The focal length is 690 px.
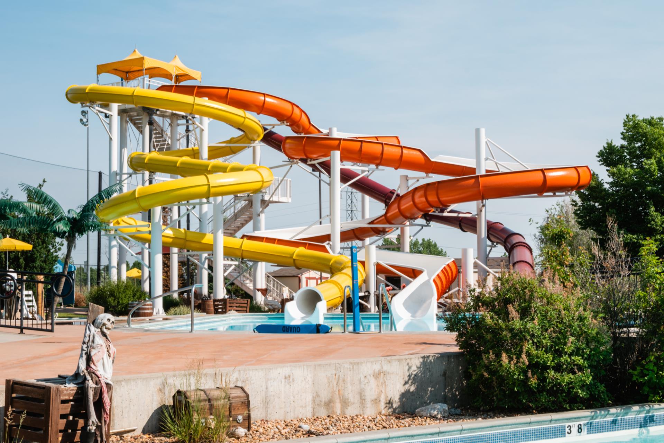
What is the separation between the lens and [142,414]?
6832 mm

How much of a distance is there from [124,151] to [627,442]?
22.1 metres

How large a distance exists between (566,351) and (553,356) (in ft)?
0.54

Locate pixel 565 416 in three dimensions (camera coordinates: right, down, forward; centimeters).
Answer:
(254, 213, 754)

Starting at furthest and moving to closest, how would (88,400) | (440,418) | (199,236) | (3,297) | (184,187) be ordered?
(199,236), (184,187), (3,297), (440,418), (88,400)

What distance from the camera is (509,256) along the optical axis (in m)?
25.6

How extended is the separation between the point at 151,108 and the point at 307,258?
7921 mm

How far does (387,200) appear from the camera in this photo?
30.3 metres

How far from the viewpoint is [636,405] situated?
796 cm

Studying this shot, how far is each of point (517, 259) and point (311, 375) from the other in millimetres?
18350

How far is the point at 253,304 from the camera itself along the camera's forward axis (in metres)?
24.7

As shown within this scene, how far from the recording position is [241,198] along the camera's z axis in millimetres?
32375

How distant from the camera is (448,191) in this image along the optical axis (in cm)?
2272

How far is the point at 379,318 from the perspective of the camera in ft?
42.4

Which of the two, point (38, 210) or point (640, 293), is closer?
point (640, 293)

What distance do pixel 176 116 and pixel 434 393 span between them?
2027 cm

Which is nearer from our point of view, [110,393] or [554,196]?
[110,393]

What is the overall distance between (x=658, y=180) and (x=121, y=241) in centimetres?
1905

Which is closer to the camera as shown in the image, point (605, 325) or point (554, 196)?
point (605, 325)

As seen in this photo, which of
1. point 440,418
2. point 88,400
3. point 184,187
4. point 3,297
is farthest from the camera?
point 184,187

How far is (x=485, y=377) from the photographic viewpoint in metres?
8.25

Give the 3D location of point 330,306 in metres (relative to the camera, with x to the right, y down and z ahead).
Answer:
(-0.05, 2.34, 19.11)

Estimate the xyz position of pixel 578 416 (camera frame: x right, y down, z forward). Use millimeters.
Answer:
(2712, 2140, 7617)
